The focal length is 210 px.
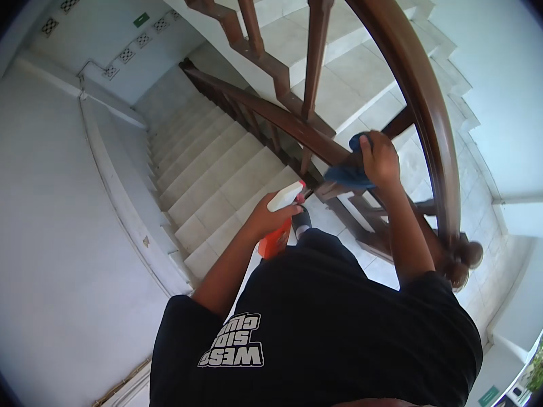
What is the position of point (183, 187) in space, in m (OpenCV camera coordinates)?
(-0.944, -0.176, 2.107)

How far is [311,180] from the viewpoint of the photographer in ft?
5.114

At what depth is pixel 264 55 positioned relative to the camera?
70.0 centimetres

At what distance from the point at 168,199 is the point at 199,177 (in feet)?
1.463

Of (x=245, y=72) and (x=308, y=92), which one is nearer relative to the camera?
(x=308, y=92)

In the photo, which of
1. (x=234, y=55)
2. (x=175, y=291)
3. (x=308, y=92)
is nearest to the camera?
(x=308, y=92)

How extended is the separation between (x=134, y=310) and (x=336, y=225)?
152.9cm

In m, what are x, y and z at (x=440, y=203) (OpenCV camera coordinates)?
(0.448, -0.002, 0.422)

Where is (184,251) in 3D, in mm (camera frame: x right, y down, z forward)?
(-806, 447, 1789)

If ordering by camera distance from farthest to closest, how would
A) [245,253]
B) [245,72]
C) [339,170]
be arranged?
1. [245,72]
2. [339,170]
3. [245,253]

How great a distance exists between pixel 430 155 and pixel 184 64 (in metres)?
2.998

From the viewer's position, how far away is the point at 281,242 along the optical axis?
1.717ft

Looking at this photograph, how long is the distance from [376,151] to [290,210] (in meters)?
0.229

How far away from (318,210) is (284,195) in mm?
1001

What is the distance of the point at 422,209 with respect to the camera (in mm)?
530

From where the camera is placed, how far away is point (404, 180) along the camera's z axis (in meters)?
1.132

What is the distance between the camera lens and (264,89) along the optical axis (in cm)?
89.2

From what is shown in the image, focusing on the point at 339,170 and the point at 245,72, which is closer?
the point at 339,170

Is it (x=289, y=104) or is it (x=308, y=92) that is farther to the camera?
(x=289, y=104)

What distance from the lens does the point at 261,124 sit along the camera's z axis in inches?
69.13

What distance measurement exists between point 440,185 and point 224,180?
181.6cm

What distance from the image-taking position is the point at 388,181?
0.379 metres

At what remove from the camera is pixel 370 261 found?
51.49 inches
